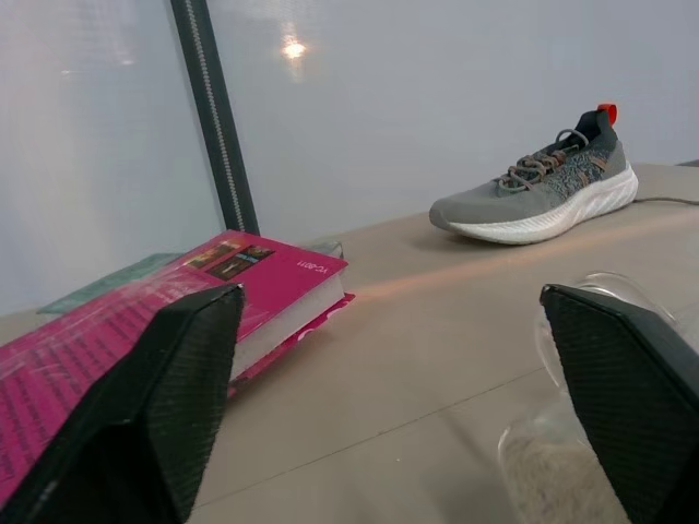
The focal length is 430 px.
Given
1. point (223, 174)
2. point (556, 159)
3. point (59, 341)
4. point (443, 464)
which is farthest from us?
point (223, 174)

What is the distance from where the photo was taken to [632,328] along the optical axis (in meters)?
0.072

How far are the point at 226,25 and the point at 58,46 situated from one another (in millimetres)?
244

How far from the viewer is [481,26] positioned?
0.801 meters

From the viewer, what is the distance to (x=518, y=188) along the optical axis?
0.462 metres

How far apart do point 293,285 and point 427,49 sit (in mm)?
665

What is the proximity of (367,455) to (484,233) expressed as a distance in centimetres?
29.4

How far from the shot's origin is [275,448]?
22.0 centimetres

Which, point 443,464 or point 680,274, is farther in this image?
point 680,274

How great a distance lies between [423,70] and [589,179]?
1.428ft

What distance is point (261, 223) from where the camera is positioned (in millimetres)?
779

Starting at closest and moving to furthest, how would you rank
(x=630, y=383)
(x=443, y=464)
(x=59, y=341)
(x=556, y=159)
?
(x=630, y=383) < (x=443, y=464) < (x=59, y=341) < (x=556, y=159)

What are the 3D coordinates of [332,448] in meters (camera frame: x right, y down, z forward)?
(-0.009, 0.092, 0.213)

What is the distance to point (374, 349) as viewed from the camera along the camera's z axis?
299 millimetres

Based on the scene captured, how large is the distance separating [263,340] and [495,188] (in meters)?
0.345

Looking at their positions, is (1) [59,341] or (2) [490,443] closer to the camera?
(2) [490,443]

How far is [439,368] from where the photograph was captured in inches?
10.38

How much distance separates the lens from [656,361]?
0.065m

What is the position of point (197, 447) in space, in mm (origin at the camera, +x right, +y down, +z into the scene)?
(-26, 31, 72)

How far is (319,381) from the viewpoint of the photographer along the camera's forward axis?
27.2 cm

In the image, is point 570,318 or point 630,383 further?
point 570,318

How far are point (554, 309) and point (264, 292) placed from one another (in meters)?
0.210

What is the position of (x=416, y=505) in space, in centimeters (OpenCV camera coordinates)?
(2.6, 9.9, 17.4)
